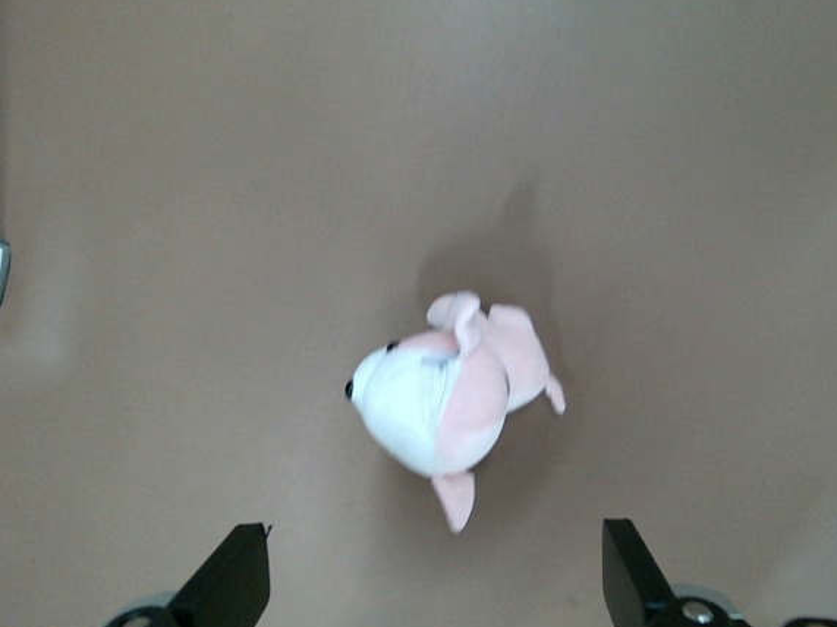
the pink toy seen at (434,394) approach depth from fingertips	0.208 metres
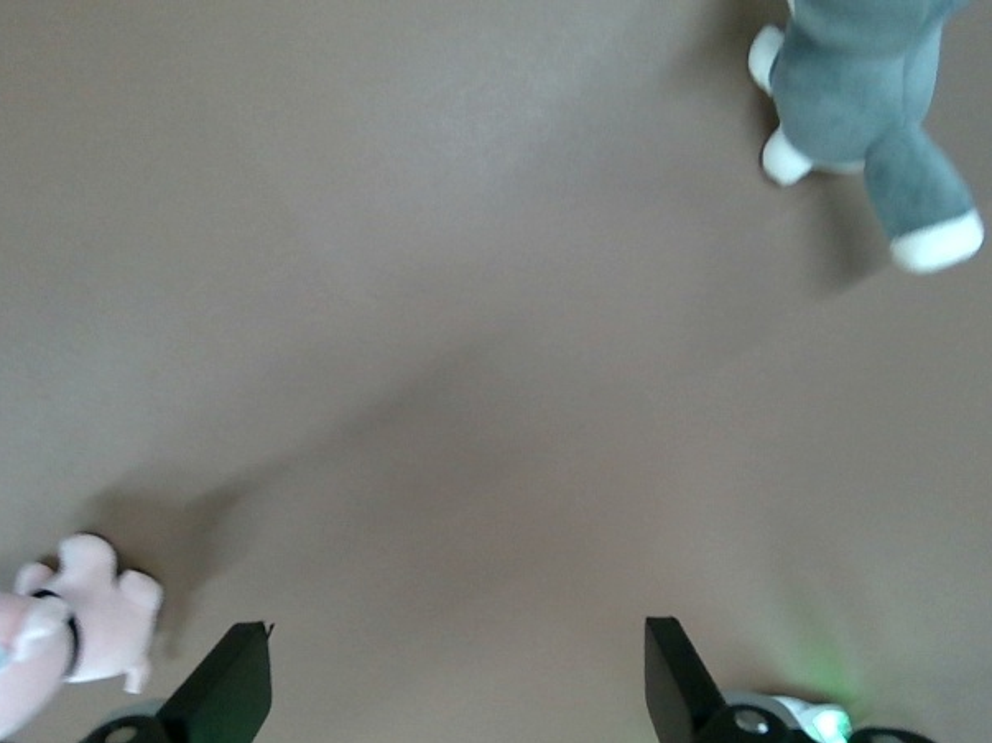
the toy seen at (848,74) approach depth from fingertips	0.270 metres
